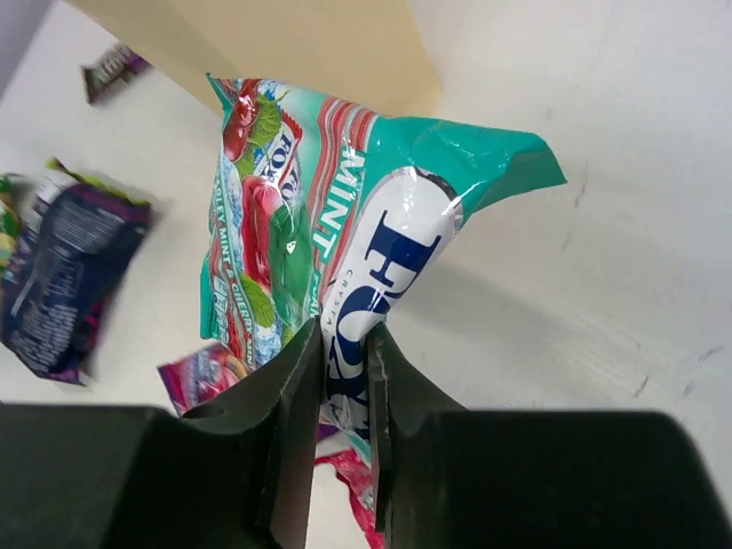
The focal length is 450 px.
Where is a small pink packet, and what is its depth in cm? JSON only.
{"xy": [207, 372], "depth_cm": 37.2}
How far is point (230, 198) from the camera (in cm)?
18.6
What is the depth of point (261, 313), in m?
0.189
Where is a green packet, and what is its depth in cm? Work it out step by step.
Location: (339, 199)
Opposite edges: (327, 420), (390, 118)
Apparent size = sqrt((390 - 327)^2 + (420 - 118)^2) = 309 px
Actual size: about 9.5 cm
Distance from the camera = focal length * actual size / apparent size = 450 * 9.5 / 309 = 13.8 cm
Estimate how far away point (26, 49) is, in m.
0.715
